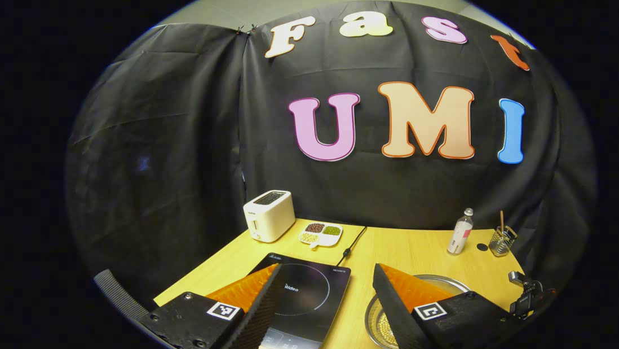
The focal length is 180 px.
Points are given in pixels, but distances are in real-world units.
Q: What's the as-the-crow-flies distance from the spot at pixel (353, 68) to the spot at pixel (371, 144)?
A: ~333 mm
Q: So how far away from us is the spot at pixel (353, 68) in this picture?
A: ~530 mm
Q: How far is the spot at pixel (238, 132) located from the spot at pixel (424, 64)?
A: ~889 mm
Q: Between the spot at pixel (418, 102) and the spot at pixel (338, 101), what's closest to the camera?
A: The spot at pixel (418, 102)
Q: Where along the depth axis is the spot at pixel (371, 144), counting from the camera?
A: ~562 mm
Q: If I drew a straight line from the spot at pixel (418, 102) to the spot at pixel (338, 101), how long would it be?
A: ~273 mm
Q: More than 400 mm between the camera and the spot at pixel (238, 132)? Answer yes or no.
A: Yes
